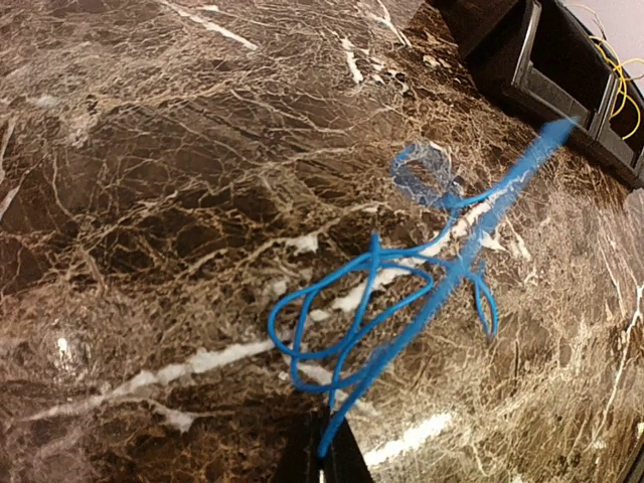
<question>If I'm looking through this camera, how far away is point (401, 34)? Measure in millimeters. Reply in plain English.</question>
<answer>It's 203 mm away.</answer>
<question>Ranking point (588, 400) and point (494, 108) by distance from the camera, which comes out farther? Reply in plain English.</question>
<answer>Point (494, 108) is the farther one.</answer>
<question>For the log: distance between point (588, 400) and point (72, 328)? Measure in millimeters. Reply in plain English.</question>
<answer>Estimated: 257 mm.</answer>
<question>How long would a straight line from point (425, 142) to point (44, 405) be? Measure in millimeters. Reply in plain English.</question>
<answer>190 mm</answer>
<question>Guess how far point (436, 366) is from the lens. Measure in millimeters. Reply in plain English.</question>
<answer>It's about 120 mm away.</answer>
<question>Need to know the nearer one: point (425, 142) or point (44, 405). Reply in plain English.</question>
<answer>Point (44, 405) is closest.</answer>
<question>For this image, is point (72, 328) less than 150 mm away from the camera? True or false?</question>
<answer>True.</answer>
